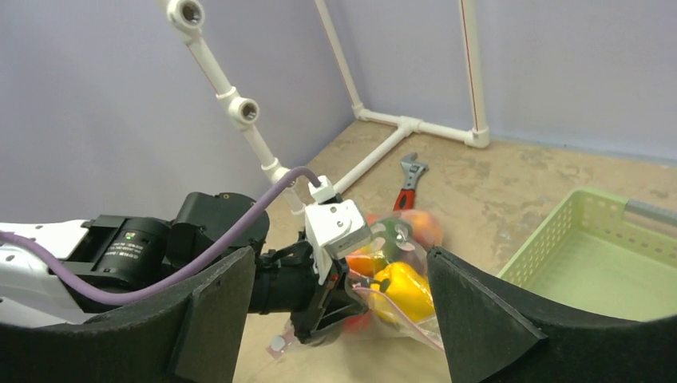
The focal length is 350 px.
Between the surface at (190, 37) and the surface at (100, 227), the one lying at greater depth is the surface at (190, 37).
The camera is separated from the pepper @ (403, 287) by 43.6 cm.
The range from the camera to the surface at (496, 43) is 65.1 cm.
Out of the surface at (606, 215) and the surface at (61, 274), the one further from the camera is the surface at (606, 215).
The estimated depth of the surface at (634, 208) from the camera is 44.8 cm.
In this image, the depth of the surface at (364, 353) is roughly 50.6 cm.
